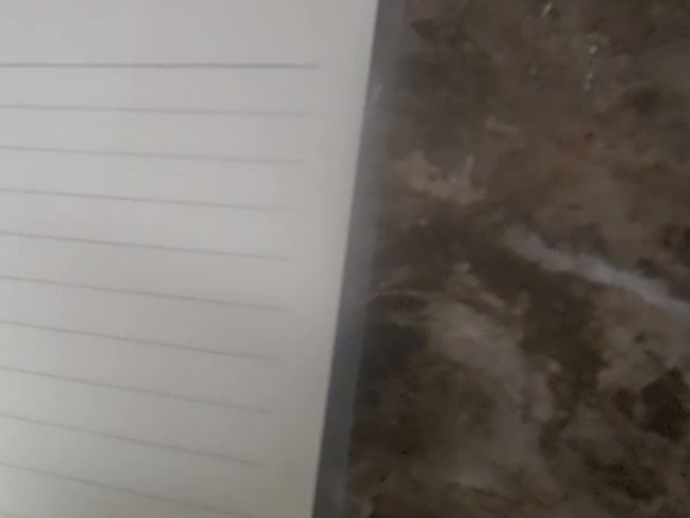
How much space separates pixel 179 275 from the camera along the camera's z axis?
0.139 m

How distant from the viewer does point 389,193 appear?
0.145m

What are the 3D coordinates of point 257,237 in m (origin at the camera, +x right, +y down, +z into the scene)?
(-0.017, -0.004, 0.142)

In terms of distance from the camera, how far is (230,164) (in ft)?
0.474

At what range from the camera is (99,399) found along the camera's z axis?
132 millimetres

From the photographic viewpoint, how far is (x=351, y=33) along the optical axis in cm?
15.3

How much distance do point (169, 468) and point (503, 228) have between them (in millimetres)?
71

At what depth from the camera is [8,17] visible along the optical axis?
0.496 feet

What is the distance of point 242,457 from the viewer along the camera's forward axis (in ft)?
0.430

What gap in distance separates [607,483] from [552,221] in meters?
0.042

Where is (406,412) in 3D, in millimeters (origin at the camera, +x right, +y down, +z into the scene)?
(10, 25, 135)

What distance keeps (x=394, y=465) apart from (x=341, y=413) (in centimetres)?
1.2

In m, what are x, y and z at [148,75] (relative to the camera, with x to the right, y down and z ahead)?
(-0.040, -0.036, 0.148)

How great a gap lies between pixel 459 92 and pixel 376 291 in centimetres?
3.8

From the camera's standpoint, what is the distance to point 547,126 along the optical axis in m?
0.149

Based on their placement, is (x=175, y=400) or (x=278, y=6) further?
(x=278, y=6)

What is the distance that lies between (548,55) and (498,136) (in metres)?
0.016

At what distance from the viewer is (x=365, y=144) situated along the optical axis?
148 millimetres
